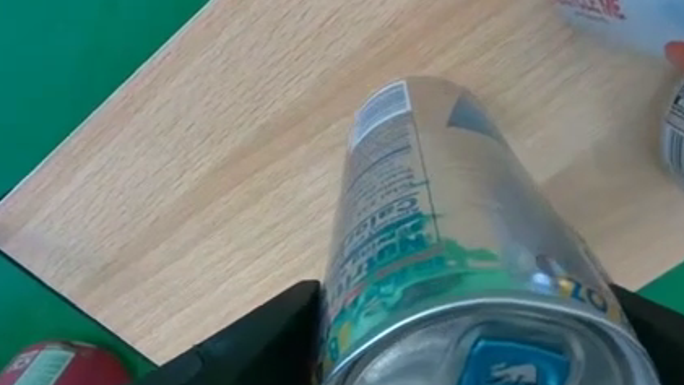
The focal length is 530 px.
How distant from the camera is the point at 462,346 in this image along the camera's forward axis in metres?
0.071

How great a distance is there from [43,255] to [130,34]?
94mm

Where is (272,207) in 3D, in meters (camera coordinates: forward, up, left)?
(0.204, -0.006, 0.026)

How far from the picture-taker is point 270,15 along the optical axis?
0.176m

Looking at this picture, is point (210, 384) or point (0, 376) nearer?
point (210, 384)

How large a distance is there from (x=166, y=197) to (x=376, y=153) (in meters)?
0.108

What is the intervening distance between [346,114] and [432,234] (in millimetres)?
112

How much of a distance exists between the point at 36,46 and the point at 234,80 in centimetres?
9.7

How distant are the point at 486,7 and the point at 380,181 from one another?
3.68 inches

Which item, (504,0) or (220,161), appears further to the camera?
(220,161)

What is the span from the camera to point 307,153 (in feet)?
0.638

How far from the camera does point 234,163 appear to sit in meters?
0.198

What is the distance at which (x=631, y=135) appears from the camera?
0.175 metres

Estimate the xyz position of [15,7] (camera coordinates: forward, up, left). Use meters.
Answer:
(0.223, 0.071, 0.125)

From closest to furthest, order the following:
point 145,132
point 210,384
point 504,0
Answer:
point 210,384
point 504,0
point 145,132

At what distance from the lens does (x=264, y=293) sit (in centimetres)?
21.9

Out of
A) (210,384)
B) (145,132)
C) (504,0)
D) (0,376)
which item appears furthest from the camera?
(0,376)

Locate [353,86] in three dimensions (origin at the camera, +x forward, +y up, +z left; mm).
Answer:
(184, 36, -5)

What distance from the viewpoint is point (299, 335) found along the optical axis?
89mm

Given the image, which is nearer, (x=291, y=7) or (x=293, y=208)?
(x=291, y=7)

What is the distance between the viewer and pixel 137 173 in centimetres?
20.2

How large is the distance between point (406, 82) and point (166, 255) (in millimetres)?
117

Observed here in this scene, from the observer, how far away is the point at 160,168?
20.1cm
